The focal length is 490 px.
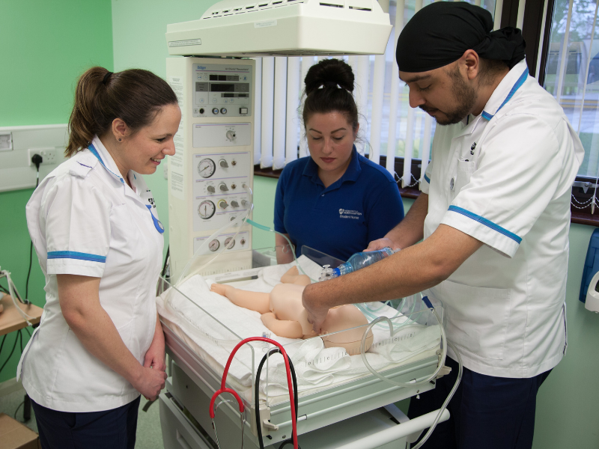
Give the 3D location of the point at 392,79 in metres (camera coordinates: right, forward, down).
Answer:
(0.43, 2.27, -0.67)

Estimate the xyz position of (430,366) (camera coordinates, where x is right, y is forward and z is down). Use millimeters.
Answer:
(335, 1254, 364)

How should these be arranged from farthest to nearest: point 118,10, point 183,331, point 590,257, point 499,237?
1. point 118,10
2. point 590,257
3. point 183,331
4. point 499,237

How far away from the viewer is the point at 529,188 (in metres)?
1.08

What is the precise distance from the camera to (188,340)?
132cm

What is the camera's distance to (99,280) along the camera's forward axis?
1159 mm

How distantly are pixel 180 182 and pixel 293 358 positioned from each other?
2.80 ft

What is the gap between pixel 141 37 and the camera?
9.77 ft

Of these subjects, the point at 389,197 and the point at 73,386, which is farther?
the point at 389,197

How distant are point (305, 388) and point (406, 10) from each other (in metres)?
1.84

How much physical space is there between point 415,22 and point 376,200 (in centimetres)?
74

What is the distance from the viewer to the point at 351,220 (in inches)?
73.3

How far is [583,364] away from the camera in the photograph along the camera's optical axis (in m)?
1.88

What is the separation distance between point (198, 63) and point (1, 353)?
2033 mm

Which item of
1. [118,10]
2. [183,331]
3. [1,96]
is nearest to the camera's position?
[183,331]

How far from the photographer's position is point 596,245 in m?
1.74

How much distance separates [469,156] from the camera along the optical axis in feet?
4.25

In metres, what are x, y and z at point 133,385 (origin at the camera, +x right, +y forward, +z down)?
(-0.43, 1.28, 0.42)

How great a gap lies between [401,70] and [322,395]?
83cm

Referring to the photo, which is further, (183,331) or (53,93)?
(53,93)

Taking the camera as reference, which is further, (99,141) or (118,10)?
(118,10)

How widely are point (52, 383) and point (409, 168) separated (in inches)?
67.0

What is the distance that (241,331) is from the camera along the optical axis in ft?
4.30
